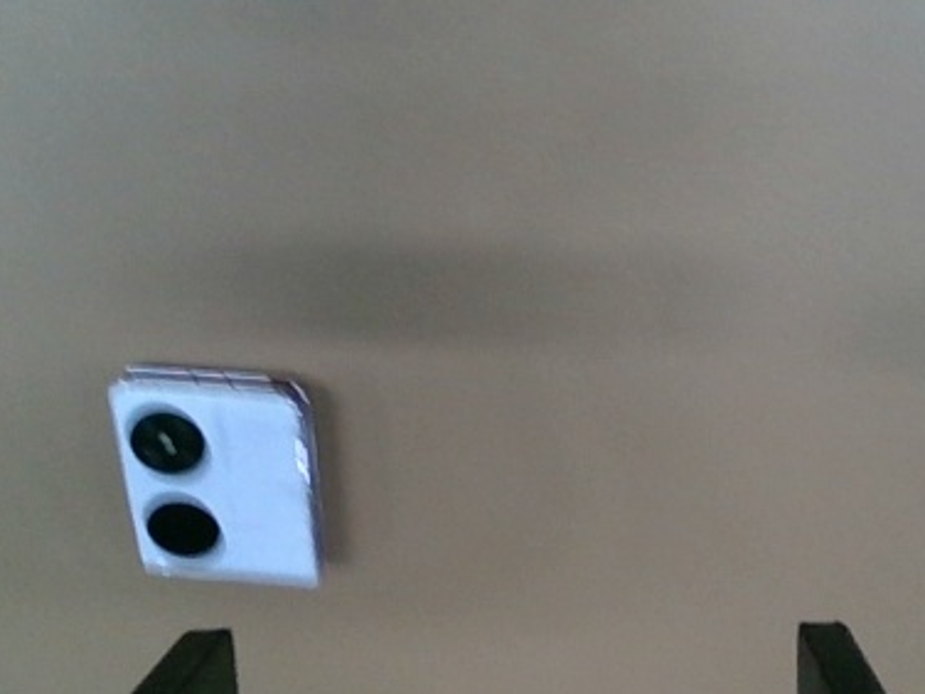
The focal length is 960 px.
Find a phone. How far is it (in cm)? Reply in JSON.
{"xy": [217, 473], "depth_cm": 35.3}
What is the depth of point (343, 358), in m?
0.35
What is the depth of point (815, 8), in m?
0.29
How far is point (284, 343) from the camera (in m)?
0.35
